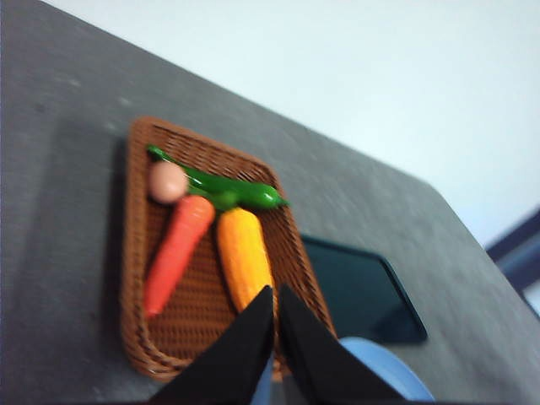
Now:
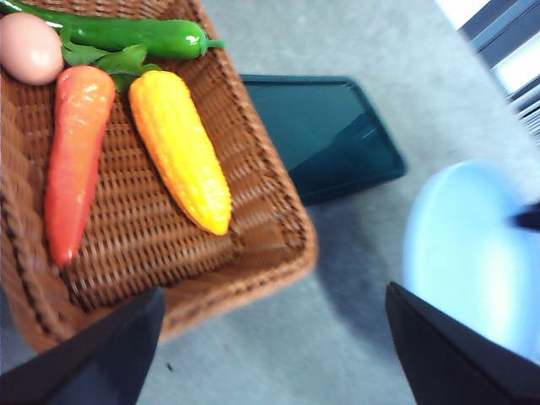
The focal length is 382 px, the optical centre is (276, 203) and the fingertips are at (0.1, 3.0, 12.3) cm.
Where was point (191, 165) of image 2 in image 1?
[252, 273]
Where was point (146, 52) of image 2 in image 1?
[237, 198]
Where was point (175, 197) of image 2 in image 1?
[234, 295]
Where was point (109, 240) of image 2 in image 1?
[179, 316]
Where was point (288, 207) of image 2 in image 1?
[320, 321]
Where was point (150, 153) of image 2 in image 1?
[224, 261]
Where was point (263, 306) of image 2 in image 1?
out of view
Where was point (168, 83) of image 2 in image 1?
[248, 218]
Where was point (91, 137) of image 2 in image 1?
[190, 239]
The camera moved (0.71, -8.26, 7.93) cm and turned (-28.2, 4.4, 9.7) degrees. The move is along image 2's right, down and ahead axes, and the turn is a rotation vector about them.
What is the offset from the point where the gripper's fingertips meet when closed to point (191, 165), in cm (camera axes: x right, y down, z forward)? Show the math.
In image 1: (252, 273)
Lens distortion: small
Corrected for the turn = (252, 273) rotated by (28.2, -4.4, -9.7) degrees = (217, 87)
Disparity in y = 87 − 165 = -78 px
Pixels from centre = 87 − 203 = -116 px
Depth = (focal length × move down − pixels from centre × move ahead) ÷ disparity = (382 × (-8.26) − (-116) × 7.93) ÷ (-78) = (-3155.32 − (-919.88)) ÷ (-78) = -2235.44 ÷ (-78) = 28.7 cm
Right of the camera = (x − centre x) × depth ÷ focal length = (191 − 276) × 28.7 ÷ 382 = -6.4 cm
Down from the camera = (y − centre y) × depth ÷ focal length = (165 − 203) × 28.7 ÷ 382 = -2.9 cm
Offset = (right, down, depth) − fingertips = (-6.4, -2.9, 28.7) − (0.1, 3.0, 12.3) = (-6.5, -5.9, 16.4) cm
Between the fingers? no
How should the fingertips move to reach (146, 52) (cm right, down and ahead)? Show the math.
In image 1: (237, 198)
Lens distortion: small
Corrected for the turn = (237, 198) rotated by (28.2, -4.4, -9.7) degrees = (181, 2)
Disparity in y = 2 − 52 = -50 px
Pixels from centre = 2 − 203 = -201 px
Depth = (focal length × move down − pixels from centre × move ahead) ÷ disparity = (382 × (-8.26) − (-201) × 7.93) ÷ (-50) = (-3155.32 − (-1593.93)) ÷ (-50) = -1561.39 ÷ (-50) = 31.2 cm
Right of the camera = (x − centre x) × depth ÷ focal length = (146 − 276) × 31.2 ÷ 382 = -10.6 cm
Down from the camera = (y − centre y) × depth ÷ focal length = (52 − 203) × 31.2 ÷ 382 = -12.3 cm
Offset = (right, down, depth) − fingertips = (-10.6, -12.3, 31.2) − (0.1, 3.0, 12.3) = (-10.7, -15.3, 18.9) cm
Between the fingers? no
